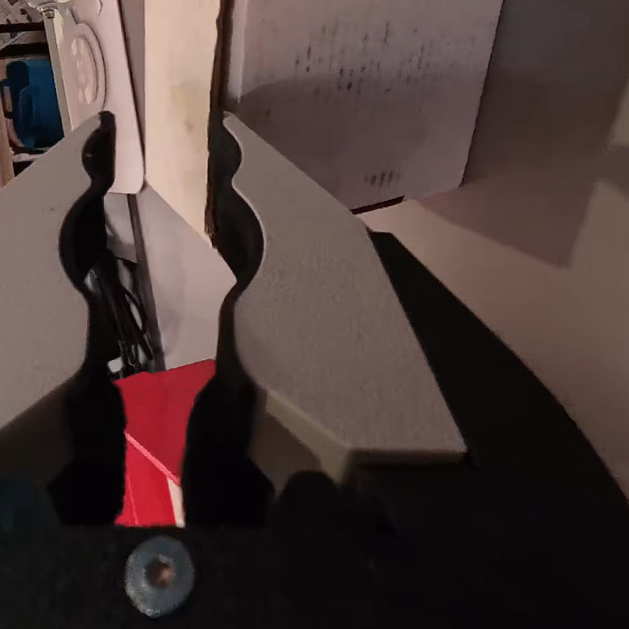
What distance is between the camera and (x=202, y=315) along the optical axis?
42.6cm

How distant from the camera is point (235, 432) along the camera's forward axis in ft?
0.275

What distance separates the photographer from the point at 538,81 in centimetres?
19.3

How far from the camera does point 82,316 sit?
76mm

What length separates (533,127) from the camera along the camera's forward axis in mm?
200

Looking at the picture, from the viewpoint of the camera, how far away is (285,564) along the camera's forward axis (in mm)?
58

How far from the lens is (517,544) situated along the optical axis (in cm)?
6.9

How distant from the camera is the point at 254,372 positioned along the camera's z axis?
0.250ft
